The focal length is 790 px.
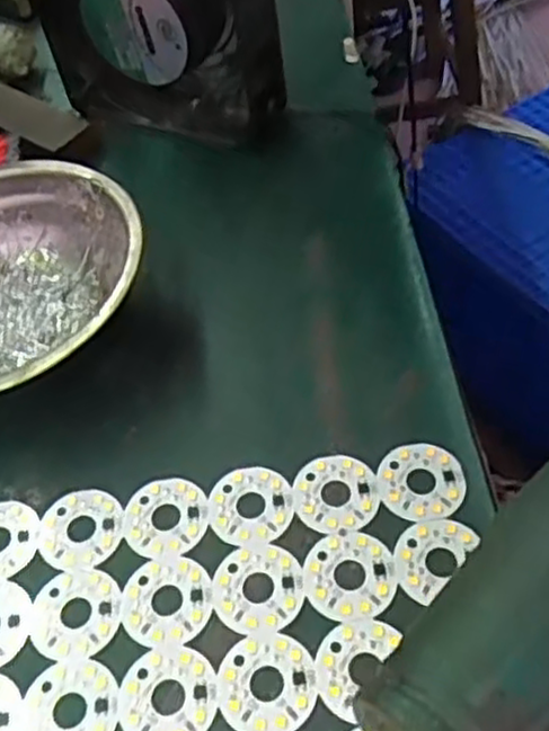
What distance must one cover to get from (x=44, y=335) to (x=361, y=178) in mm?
169

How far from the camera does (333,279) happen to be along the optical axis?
35.3 centimetres

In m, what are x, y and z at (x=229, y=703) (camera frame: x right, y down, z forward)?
(-0.014, 0.103, 0.246)

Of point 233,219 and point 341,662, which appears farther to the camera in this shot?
point 233,219

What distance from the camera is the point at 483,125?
114.2 cm

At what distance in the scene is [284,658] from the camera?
252 millimetres

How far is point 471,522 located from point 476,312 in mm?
683

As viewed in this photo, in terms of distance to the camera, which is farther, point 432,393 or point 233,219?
point 233,219

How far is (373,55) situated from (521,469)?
1.034 metres

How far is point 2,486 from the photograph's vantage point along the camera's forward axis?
0.302 m

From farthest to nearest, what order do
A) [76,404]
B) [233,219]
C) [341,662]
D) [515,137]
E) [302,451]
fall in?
[515,137] → [233,219] → [76,404] → [302,451] → [341,662]

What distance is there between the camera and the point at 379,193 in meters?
0.379

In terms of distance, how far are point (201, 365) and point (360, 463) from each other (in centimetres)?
8.4

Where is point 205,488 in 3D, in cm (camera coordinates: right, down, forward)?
(-2.5, 4.5, 29.3)

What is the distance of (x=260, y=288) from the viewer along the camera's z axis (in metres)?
0.358

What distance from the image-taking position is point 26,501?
297mm

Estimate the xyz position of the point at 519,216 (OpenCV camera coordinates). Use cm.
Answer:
(32.4, -19.7, 104.0)

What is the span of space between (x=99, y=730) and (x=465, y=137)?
108.0 centimetres

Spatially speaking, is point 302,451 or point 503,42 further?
point 503,42

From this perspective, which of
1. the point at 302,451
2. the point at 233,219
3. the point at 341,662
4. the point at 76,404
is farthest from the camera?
the point at 233,219

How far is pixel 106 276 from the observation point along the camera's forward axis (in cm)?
35.2

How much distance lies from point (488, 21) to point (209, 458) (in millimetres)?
1749

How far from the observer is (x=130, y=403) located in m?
0.326
